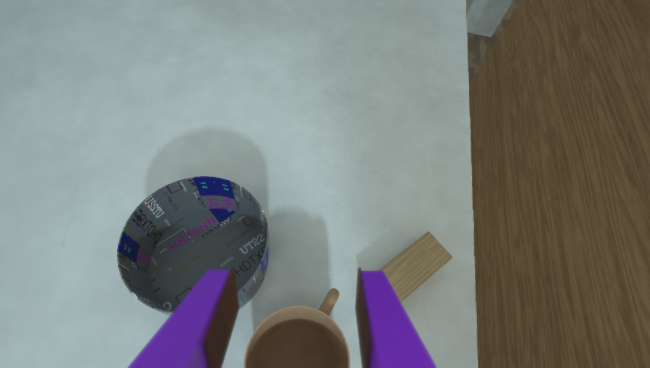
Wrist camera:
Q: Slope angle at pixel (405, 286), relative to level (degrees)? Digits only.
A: 0
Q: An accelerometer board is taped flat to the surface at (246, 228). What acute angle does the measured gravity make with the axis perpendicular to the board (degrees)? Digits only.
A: 0
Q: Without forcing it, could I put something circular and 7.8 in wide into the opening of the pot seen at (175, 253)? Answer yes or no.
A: No.
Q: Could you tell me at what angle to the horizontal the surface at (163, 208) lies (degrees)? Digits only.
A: 88
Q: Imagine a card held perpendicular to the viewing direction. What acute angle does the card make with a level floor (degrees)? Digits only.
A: 31
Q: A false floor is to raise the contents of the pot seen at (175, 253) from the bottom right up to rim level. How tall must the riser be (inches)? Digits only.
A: 2.5
